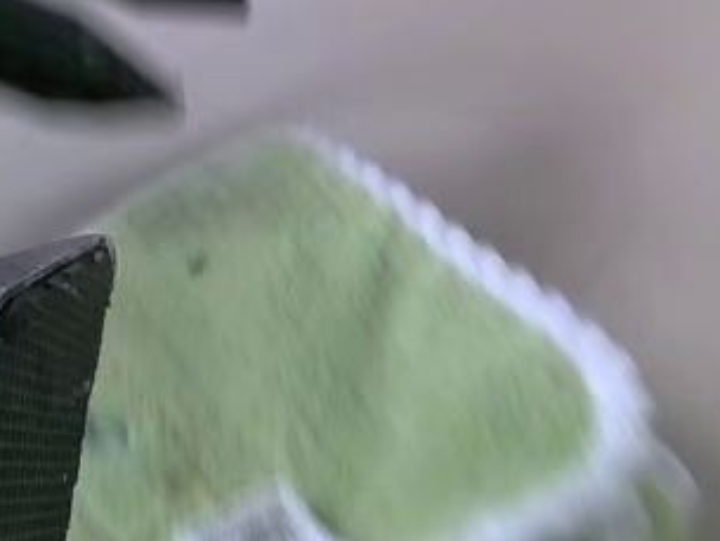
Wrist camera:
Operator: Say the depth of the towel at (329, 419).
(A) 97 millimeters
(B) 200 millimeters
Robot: B
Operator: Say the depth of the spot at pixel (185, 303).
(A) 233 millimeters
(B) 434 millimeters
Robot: A
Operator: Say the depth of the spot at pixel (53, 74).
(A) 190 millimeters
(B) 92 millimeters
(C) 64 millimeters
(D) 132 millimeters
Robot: A
